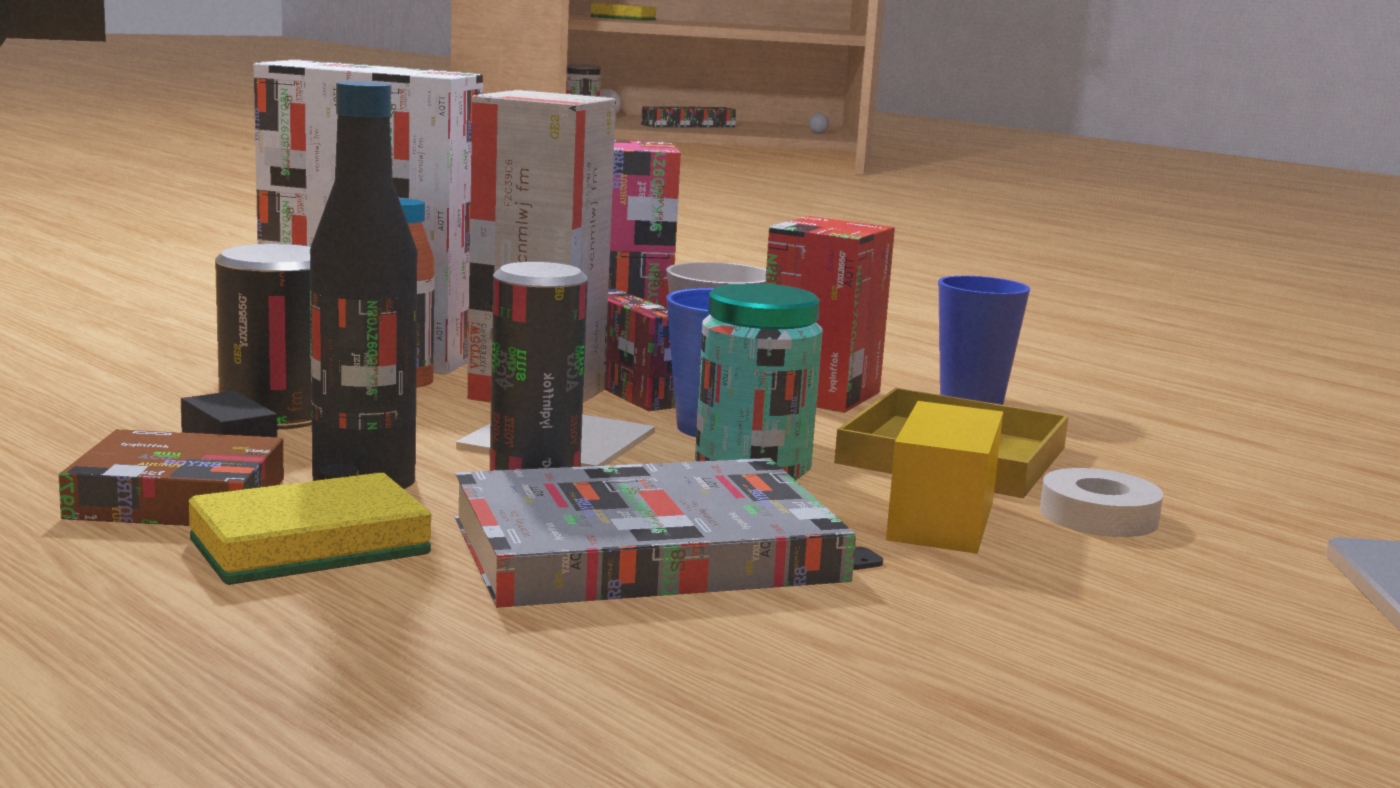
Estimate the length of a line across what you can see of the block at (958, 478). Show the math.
Physical size: about 5.6 cm
Edge pixels: (892, 470), (994, 483)
Size in pixels = sqrt((994 - 892)^2 + (483 - 470)^2) = 103 px
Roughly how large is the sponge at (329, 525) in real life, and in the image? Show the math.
Physical size: about 11.9 cm
Edge pixels: (193, 542), (430, 513)
Size in pixels = sqrt((430 - 193)^2 + (542 - 513)^2) = 239 px
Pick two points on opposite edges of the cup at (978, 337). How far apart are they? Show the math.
Physical size: about 5.7 cm
Edge pixels: (939, 331), (1016, 344)
Size in pixels = sqrt((1016 - 939)^2 + (344 - 331)^2) = 78 px
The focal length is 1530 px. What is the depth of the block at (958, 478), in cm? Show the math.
Distance from the camera = focal length * physical size / size in pixels = 1530 * 5.6 / 103 = 83.2 cm
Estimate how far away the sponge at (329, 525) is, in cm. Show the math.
Distance from the camera = focal length * physical size / size in pixels = 1530 * 11.9 / 239 = 76.2 cm
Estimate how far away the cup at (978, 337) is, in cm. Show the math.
Distance from the camera = focal length * physical size / size in pixels = 1530 * 5.7 / 78 = 111.8 cm
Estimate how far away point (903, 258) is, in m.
1.76
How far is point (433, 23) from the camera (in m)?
5.06
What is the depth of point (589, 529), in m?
0.77
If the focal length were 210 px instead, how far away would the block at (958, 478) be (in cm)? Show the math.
Distance from the camera = focal length * physical size / size in pixels = 210 * 5.6 / 103 = 11.4 cm
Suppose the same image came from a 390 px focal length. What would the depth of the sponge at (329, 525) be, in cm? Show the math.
Distance from the camera = focal length * physical size / size in pixels = 390 * 11.9 / 239 = 19.4 cm
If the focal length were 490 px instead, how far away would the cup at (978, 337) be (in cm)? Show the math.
Distance from the camera = focal length * physical size / size in pixels = 490 * 5.7 / 78 = 35.8 cm
